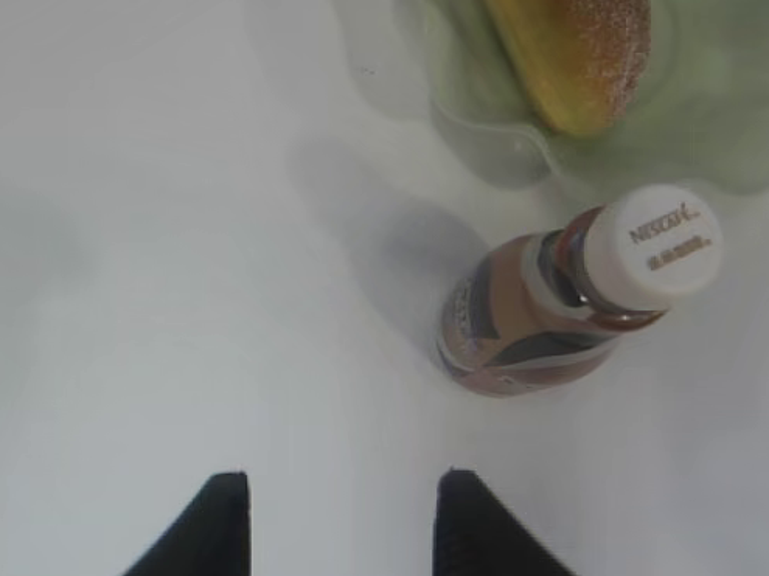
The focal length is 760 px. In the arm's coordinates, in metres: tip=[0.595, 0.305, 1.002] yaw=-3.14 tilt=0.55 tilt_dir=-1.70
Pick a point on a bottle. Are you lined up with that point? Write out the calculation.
Bottle: pixel (547, 305)
Spot straight below the gripper: (292, 484)
Gap right in the image ≈ 0.075 m
Gap up in the image ≈ 0.060 m
Image right, in the arm's axes = (cos(yaw), sin(yaw)) = (cos(-3.14), sin(-3.14)) = (-1.000, -0.002)
Image up, in the arm's axes = (-sin(yaw), cos(yaw)) = (0.002, -1.000)
Move = gap right × image right + gap up × image up = 0.075 × (-1.000, -0.002) + 0.060 × (0.002, -1.000) = (-0.075, -0.060) m
New position = tip + move = (0.595, 0.305) + (-0.075, -0.060) = (0.520, 0.245) m
Length of the move = √((-0.075)² + (-0.060)²) = 0.096 m
Lined up (within 0.02 m)? 0.096 ≥ 0.02, so no
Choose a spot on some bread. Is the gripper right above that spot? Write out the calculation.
Bread: pixel (574, 33)
Spot straight below the gripper: (292, 484)
Gap right in the image ≈ 0.112 m
Gap up in the image ≈ 0.190 m
Image right, in the arm's axes = (cos(yaw), sin(yaw)) = (cos(-3.14), sin(-3.14)) = (-1.000, -0.002)
Image up, in the arm's axes = (-sin(yaw), cos(yaw)) = (0.002, -1.000)
Move = gap right × image right + gap up × image up = 0.112 × (-1.000, -0.002) + 0.190 × (0.002, -1.000) = (-0.112, -0.190) m
New position = tip + move = (0.595, 0.305) + (-0.112, -0.190) = (0.483, 0.115) m
Length of the move = √((-0.112)² + (-0.190)²) = 0.221 m
Lined up (within 0.02 m)? 0.221 ≥ 0.02, so no
